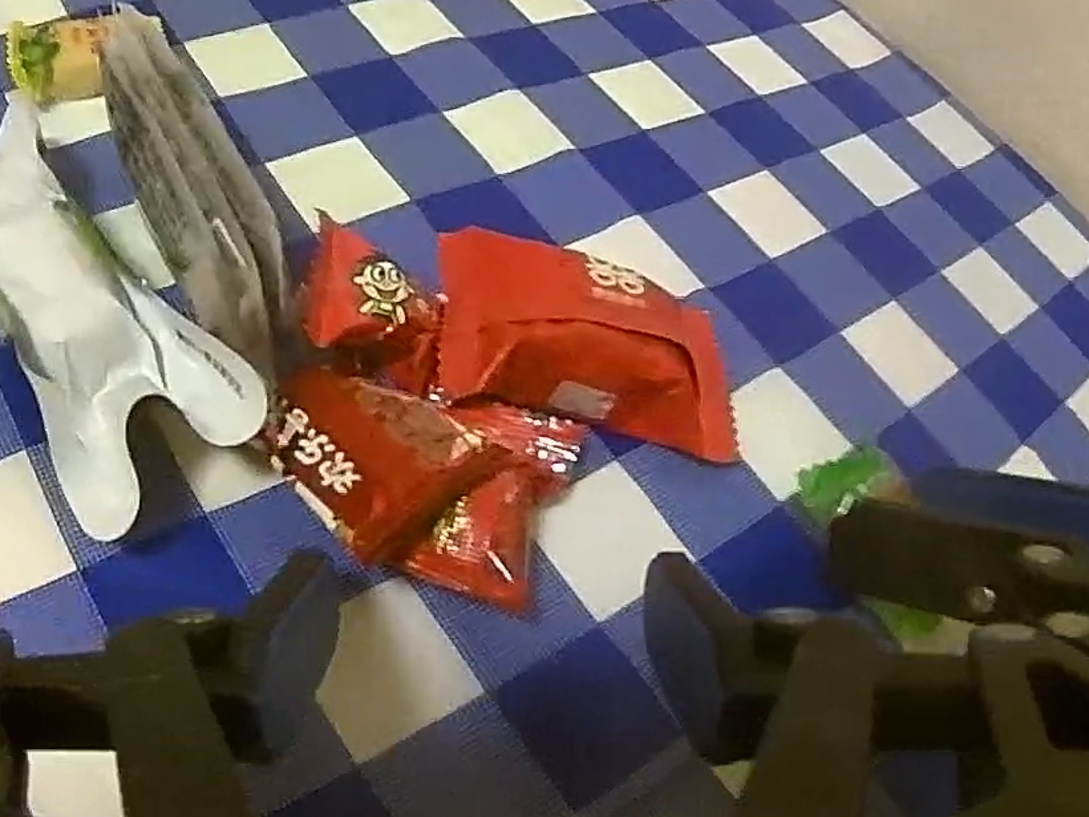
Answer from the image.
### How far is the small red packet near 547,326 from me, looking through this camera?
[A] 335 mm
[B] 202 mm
B

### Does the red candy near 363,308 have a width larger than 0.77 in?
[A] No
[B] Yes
B

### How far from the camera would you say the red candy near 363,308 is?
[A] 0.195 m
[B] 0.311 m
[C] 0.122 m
A

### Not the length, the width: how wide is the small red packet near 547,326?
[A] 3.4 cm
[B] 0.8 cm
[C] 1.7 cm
A

